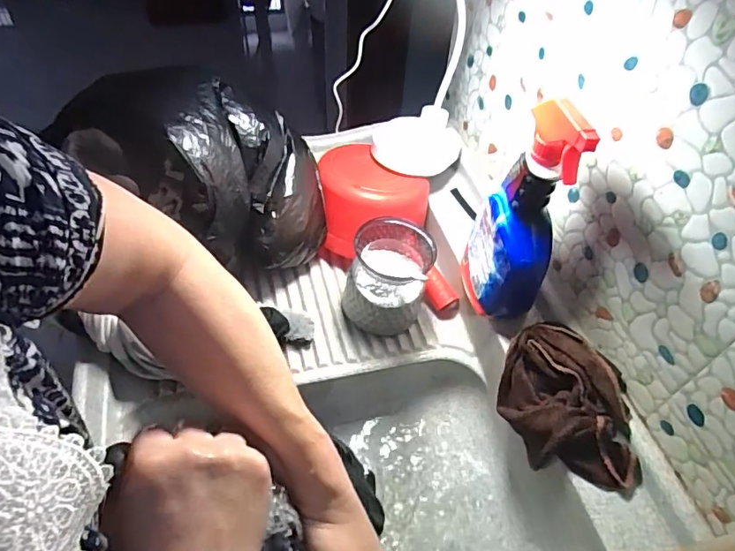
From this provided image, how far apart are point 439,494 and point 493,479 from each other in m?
0.075

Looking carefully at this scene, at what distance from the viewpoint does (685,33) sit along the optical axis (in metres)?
0.375

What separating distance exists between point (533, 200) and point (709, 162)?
0.165 metres

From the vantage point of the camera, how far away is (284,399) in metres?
0.355

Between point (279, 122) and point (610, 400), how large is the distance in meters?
0.501

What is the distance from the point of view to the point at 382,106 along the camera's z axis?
0.800 m

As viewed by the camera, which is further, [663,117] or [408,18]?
[408,18]

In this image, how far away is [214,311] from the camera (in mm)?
343

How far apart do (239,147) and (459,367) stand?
0.400 m

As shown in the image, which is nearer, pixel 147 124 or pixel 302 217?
pixel 147 124

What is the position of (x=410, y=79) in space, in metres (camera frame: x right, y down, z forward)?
(0.066, -0.299, 0.762)

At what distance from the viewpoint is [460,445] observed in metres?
0.687

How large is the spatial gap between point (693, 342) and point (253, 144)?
0.504 meters

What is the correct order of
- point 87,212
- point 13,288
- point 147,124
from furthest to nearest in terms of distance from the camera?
1. point 147,124
2. point 87,212
3. point 13,288

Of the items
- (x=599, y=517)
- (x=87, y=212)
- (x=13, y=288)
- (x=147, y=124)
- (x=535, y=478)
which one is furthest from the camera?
(x=535, y=478)

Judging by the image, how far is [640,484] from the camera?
501 millimetres

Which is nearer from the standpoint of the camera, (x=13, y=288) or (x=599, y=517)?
(x=13, y=288)

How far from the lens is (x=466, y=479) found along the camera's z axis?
658 millimetres

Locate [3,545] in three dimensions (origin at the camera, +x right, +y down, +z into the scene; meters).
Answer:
(-0.132, 0.098, 0.188)

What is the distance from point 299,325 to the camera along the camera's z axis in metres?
0.636

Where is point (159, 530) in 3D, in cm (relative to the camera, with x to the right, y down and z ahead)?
(-11.6, 14.2, 28.5)

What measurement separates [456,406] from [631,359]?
0.854 ft

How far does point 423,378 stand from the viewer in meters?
0.685
